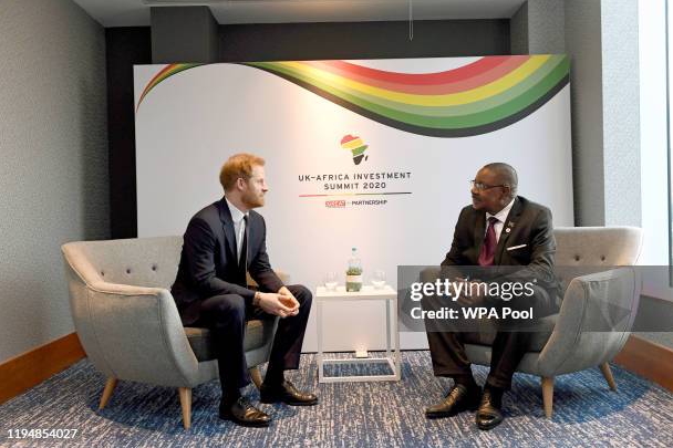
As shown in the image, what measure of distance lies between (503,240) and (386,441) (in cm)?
119

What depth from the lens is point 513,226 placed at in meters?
3.25

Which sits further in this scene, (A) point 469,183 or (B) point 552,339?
(A) point 469,183

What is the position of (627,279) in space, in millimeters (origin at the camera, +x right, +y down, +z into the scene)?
(1462, 278, 3172)

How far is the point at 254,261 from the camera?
11.4 ft

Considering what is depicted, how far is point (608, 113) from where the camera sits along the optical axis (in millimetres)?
4238

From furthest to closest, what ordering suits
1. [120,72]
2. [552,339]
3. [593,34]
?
1. [120,72]
2. [593,34]
3. [552,339]

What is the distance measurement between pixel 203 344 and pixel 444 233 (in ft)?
7.04

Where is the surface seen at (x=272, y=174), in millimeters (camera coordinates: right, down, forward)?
(-459, -359, 4547)

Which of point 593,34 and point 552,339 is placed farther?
point 593,34

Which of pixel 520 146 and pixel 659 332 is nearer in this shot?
pixel 659 332

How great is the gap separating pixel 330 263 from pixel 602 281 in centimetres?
206

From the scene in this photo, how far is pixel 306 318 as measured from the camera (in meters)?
3.34

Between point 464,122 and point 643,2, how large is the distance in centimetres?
139

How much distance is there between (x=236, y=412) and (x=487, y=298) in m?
1.34

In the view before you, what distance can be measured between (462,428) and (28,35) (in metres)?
3.48

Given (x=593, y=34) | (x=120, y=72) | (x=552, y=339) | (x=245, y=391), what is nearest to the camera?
(x=552, y=339)

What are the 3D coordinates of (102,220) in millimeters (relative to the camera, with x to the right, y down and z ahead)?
(-1900, -27, 5117)

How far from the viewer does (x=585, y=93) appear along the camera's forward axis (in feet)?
14.7

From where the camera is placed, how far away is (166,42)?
489 cm

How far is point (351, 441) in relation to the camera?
273 cm

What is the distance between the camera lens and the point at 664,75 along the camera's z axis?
160 inches

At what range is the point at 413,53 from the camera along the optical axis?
5.34 meters
